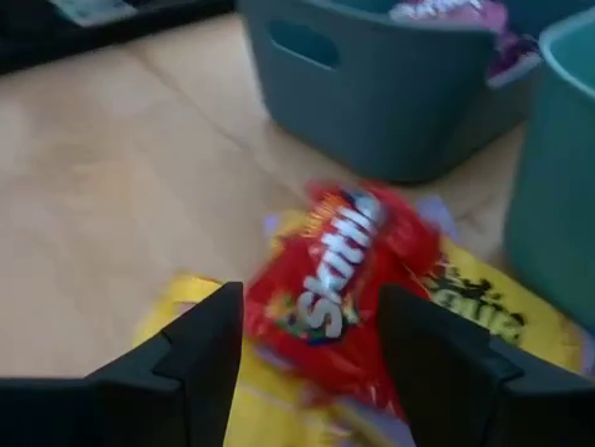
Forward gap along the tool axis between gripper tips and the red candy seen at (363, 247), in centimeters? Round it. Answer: 2cm
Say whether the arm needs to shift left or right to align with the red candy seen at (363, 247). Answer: right
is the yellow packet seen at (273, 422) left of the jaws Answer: yep
